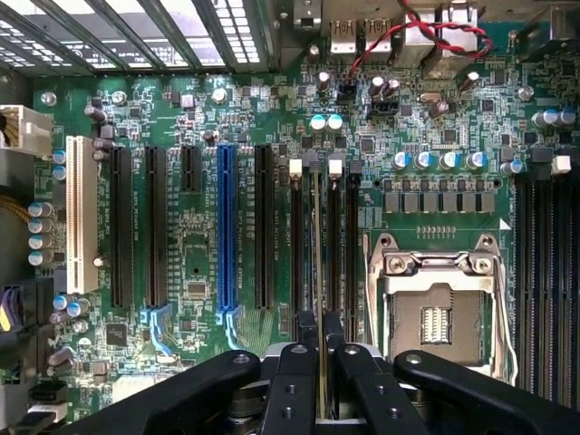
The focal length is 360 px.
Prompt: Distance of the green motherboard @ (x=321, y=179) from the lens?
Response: Approx. 20 centimetres.

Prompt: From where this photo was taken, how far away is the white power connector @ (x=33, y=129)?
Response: Approx. 19 centimetres.

